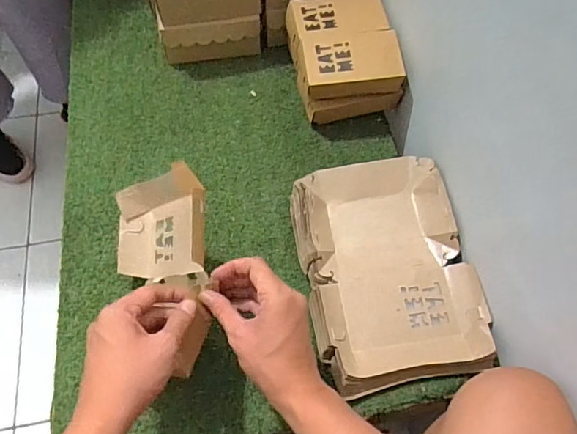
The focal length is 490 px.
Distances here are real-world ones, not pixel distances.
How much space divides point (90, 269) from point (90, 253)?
0.081 feet

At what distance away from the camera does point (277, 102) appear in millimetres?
838

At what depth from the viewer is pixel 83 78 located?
0.854 meters

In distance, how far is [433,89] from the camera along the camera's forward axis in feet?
2.271

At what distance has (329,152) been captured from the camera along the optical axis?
2.576 feet

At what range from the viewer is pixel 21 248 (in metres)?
1.175

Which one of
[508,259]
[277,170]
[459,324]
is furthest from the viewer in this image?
[277,170]

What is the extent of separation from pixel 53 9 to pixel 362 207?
78.4 cm

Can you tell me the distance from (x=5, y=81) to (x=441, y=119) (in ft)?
3.261

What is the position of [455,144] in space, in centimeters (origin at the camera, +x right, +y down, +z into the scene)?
(21.9, -9.4, 64.6)

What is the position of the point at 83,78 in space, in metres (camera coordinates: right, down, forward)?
(-0.353, -0.240, 0.854)

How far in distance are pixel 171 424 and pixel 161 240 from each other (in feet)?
0.720

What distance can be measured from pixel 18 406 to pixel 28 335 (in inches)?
5.80

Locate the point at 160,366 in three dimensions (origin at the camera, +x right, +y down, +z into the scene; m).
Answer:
(-0.112, 0.131, 0.433)

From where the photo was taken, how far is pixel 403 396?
599 mm

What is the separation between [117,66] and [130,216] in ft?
1.191

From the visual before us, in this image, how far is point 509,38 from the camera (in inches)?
20.32

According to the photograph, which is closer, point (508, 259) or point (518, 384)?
point (518, 384)

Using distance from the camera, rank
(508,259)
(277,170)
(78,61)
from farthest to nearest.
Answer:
(78,61)
(277,170)
(508,259)

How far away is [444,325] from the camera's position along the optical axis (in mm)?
622

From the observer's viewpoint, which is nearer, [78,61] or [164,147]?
[164,147]

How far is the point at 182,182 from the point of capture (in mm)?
523
